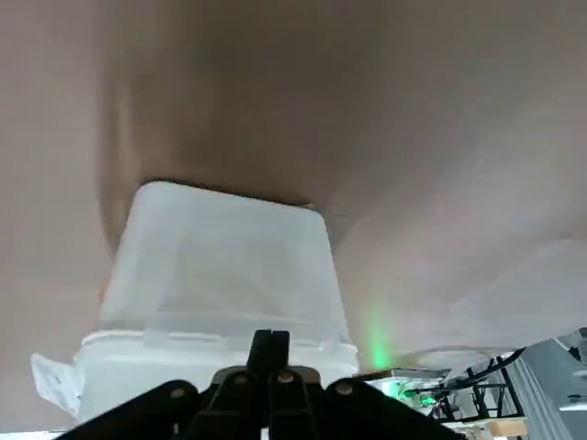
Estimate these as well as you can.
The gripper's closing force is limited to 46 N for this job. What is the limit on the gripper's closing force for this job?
46 N

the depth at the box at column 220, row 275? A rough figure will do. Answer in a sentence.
It's roughly 198 millimetres from the lens.

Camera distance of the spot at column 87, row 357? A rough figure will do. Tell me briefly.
About 160 millimetres from the camera.

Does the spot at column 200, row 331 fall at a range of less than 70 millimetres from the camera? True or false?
false

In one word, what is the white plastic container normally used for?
Storage

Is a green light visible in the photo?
Yes, a green light is visible.

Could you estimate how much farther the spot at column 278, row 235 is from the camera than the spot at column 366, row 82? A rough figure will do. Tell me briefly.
53 millimetres.

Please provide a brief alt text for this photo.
Robot gripper facing a white plastic container

